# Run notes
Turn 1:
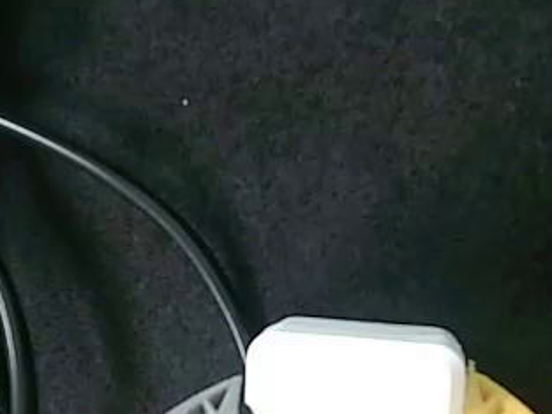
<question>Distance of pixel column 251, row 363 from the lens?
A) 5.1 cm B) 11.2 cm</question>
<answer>B) 11.2 cm</answer>
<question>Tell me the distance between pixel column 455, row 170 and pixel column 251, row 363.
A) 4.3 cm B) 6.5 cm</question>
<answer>A) 4.3 cm</answer>
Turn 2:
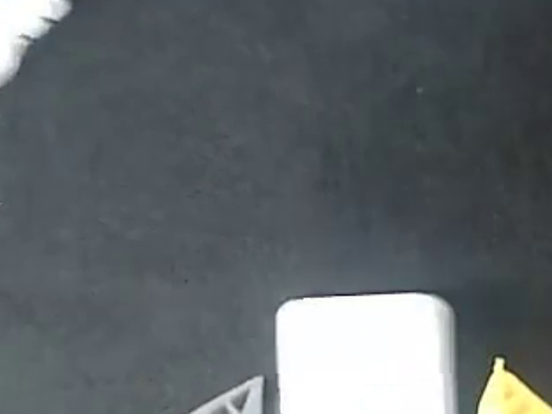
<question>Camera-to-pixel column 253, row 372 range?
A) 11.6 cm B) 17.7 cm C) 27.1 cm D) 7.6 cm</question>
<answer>B) 17.7 cm</answer>
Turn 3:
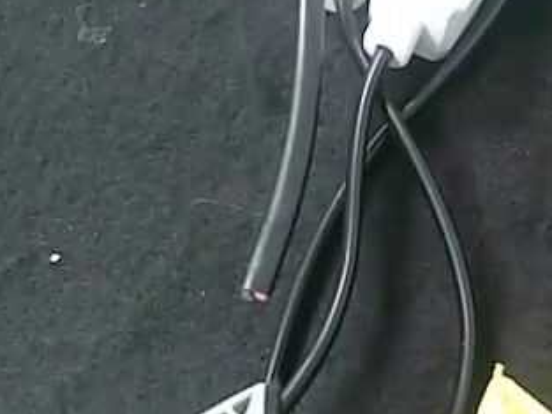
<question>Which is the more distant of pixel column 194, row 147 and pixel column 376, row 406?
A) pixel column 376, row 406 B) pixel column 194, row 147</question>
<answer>B) pixel column 194, row 147</answer>
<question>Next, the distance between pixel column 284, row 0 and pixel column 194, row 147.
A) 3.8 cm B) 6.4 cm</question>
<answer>A) 3.8 cm</answer>
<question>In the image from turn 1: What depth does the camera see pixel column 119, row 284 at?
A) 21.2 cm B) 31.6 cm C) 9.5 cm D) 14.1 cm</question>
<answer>D) 14.1 cm</answer>
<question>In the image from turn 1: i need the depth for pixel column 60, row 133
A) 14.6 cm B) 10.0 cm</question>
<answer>A) 14.6 cm</answer>
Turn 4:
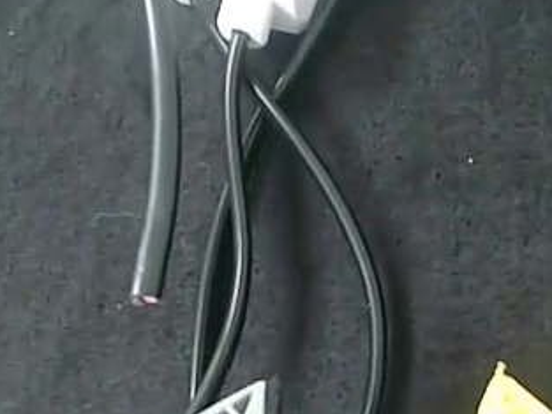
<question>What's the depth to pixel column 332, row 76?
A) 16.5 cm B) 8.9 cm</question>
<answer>A) 16.5 cm</answer>
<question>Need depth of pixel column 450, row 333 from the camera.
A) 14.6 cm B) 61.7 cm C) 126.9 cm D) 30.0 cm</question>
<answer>A) 14.6 cm</answer>
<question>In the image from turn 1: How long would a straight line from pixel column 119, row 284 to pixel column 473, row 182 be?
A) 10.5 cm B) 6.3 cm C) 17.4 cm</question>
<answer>B) 6.3 cm</answer>
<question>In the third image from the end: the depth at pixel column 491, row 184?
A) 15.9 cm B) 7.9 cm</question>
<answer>A) 15.9 cm</answer>
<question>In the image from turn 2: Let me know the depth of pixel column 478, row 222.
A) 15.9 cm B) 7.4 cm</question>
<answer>A) 15.9 cm</answer>
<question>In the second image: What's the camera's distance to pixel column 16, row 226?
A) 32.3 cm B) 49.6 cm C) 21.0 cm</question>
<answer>C) 21.0 cm</answer>
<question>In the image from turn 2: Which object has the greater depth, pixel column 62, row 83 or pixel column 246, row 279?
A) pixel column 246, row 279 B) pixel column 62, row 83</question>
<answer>B) pixel column 62, row 83</answer>
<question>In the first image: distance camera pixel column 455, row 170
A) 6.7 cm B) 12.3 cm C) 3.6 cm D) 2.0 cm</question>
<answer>B) 12.3 cm</answer>
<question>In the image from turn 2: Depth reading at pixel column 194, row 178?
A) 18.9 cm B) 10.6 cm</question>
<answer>A) 18.9 cm</answer>
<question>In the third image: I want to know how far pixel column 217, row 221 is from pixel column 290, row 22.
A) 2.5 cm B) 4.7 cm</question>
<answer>B) 4.7 cm</answer>
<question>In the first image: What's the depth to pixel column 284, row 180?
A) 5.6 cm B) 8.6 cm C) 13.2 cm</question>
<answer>C) 13.2 cm</answer>
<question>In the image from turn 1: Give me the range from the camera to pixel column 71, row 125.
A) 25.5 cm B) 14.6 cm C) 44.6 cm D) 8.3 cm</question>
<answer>B) 14.6 cm</answer>
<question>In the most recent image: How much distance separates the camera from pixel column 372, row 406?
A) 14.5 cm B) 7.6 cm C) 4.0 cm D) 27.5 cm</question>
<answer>A) 14.5 cm</answer>
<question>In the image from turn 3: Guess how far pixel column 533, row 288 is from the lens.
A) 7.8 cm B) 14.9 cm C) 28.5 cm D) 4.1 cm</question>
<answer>B) 14.9 cm</answer>
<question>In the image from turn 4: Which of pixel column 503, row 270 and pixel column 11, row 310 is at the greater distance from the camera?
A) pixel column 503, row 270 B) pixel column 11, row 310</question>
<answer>B) pixel column 11, row 310</answer>
